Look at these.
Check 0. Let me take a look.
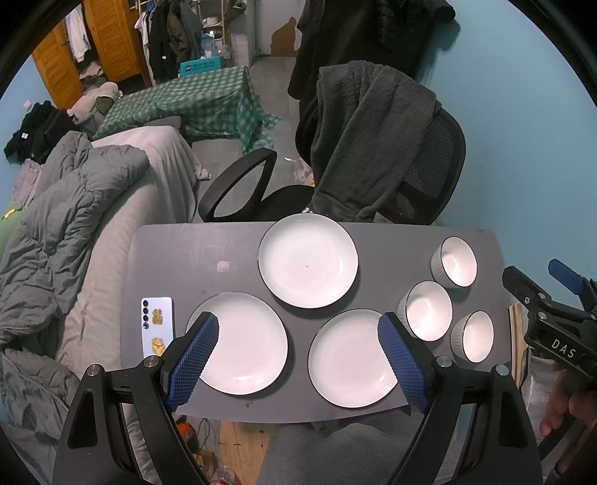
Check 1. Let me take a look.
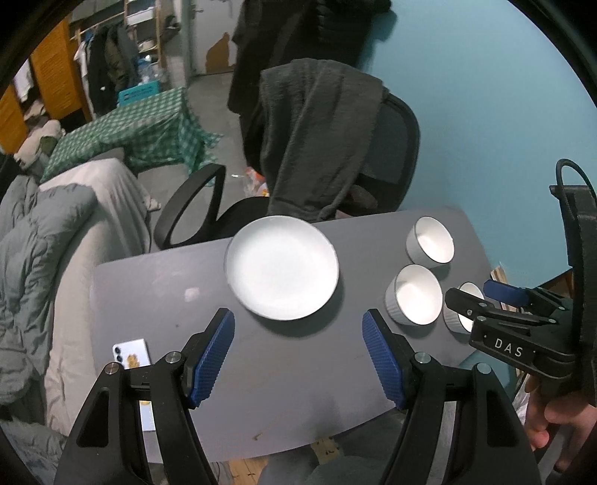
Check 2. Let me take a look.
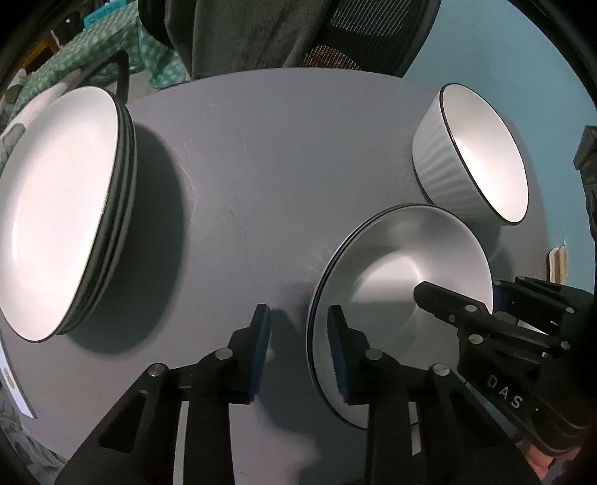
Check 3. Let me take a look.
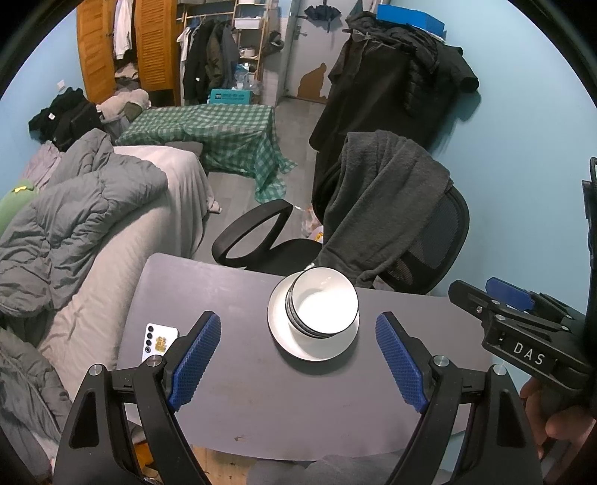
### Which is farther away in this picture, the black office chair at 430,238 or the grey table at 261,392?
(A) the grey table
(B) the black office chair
(B) the black office chair

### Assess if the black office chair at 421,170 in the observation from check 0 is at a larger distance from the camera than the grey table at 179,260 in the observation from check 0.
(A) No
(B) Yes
(B) Yes

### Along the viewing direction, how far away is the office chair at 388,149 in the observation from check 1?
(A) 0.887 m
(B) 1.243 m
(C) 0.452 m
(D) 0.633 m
(C) 0.452 m

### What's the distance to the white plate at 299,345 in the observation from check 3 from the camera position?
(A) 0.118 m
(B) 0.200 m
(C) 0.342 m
(C) 0.342 m

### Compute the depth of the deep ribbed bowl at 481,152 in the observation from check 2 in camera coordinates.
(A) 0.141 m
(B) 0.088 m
(A) 0.141 m

